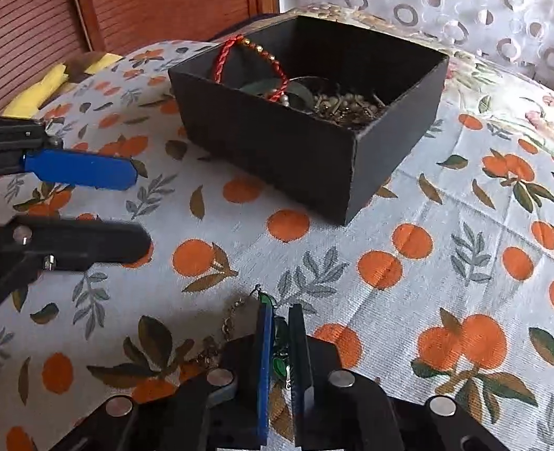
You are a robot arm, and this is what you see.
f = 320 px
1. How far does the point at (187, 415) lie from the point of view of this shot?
About 61 millimetres.
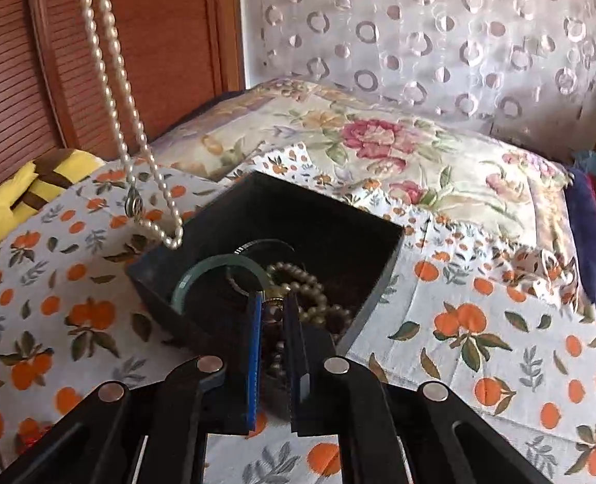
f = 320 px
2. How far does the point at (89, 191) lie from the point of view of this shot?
About 327 millimetres.
